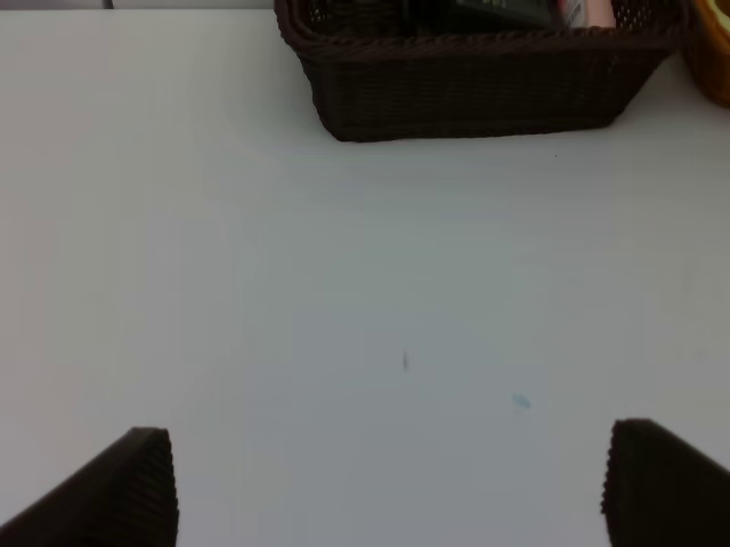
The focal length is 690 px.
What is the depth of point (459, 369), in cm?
42.6
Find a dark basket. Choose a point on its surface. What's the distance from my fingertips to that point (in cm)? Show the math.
Where the fingertips would meet: pixel (389, 446), depth: about 12.4 cm
Dark basket: pixel (479, 79), depth: about 48.8 cm
Ahead = object depth - fingertip depth = 48.8 - 12.4 = 36.4 cm
Right of the fingertips: about 7.3 cm
Down from the fingertips: about -17.0 cm
Straight-line distance = sqrt(ahead^2 + right^2 + down^2) = sqrt(36.4^2 + 7.3^2 + (-17.0)^2) = 40.8 cm
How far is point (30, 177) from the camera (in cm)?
49.2
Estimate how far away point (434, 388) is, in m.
0.418
